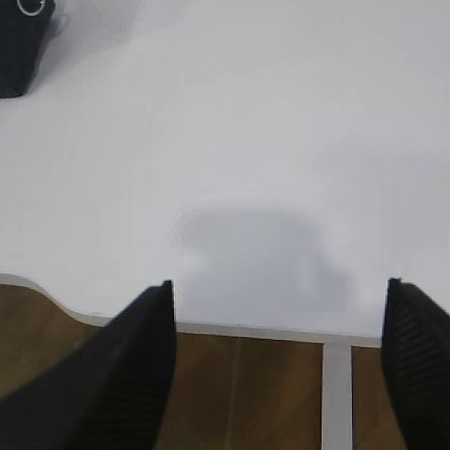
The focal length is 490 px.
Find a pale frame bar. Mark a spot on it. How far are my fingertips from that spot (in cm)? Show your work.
Where the fingertips would meet: pixel (278, 317), depth ≈ 12.1 cm
Pale frame bar: pixel (337, 409), depth ≈ 98.6 cm
Ahead = object depth - fingertip depth = 98.6 - 12.1 = 86.5 cm
Right of the fingertips ≈ 10.7 cm
Down from the fingertips ≈ 36.1 cm
Straight-line distance = sqrt(ahead^2 + right^2 + down^2) = sqrt(86.5^2 + 10.7^2 + 36.1^2) = 94.3 cm
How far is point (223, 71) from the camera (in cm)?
46.7
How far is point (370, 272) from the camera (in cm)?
35.6
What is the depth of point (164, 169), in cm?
39.6
